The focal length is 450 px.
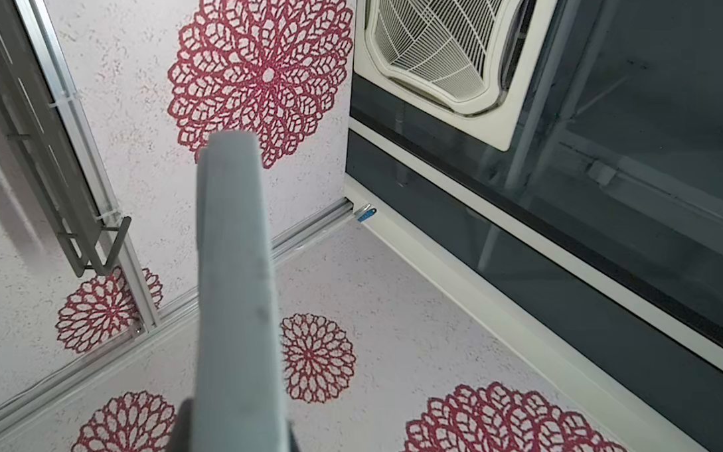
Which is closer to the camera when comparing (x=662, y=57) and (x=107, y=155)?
(x=107, y=155)

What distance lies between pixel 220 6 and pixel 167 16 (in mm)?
85

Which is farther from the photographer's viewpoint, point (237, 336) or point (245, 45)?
point (245, 45)

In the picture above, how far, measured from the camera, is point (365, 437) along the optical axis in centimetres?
81.9

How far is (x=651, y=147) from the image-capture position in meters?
2.294

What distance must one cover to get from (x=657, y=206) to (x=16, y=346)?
2.490 metres

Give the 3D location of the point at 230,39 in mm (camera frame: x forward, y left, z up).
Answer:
(641, 200, 270)

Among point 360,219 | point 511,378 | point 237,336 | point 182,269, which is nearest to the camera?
point 237,336

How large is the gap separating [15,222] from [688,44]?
2.308 meters

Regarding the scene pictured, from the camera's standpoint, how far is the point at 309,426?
81.6 cm

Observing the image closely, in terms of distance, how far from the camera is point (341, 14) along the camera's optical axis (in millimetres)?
779

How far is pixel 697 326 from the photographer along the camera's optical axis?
6.635 feet

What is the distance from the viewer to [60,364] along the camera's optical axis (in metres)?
0.767

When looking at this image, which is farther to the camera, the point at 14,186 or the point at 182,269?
the point at 182,269

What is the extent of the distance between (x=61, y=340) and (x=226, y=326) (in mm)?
869

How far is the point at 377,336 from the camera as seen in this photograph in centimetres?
93.9

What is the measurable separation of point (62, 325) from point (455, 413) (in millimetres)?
698

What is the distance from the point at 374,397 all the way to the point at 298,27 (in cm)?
61.8

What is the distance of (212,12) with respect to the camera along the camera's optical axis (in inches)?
23.41

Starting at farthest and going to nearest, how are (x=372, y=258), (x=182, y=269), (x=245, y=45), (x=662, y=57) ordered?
(x=662, y=57)
(x=372, y=258)
(x=182, y=269)
(x=245, y=45)

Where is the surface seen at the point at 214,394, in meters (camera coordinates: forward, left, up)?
(0.064, 0.021, -0.023)

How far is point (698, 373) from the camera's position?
2.461 metres

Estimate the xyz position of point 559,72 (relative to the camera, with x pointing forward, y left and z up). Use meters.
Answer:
(2.030, -0.753, 0.590)
